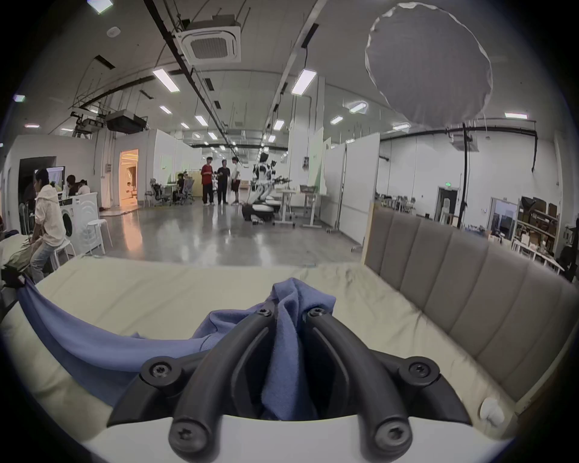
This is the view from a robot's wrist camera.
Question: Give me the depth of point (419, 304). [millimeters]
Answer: 511 millimeters

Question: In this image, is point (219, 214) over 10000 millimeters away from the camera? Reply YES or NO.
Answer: NO

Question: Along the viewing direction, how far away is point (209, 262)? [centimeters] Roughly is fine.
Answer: 184 centimeters

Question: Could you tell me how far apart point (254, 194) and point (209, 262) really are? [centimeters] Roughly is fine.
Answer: 224 centimeters

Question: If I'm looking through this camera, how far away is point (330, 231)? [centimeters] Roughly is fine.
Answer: 332 centimeters

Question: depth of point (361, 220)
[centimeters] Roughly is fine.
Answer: 252 centimeters

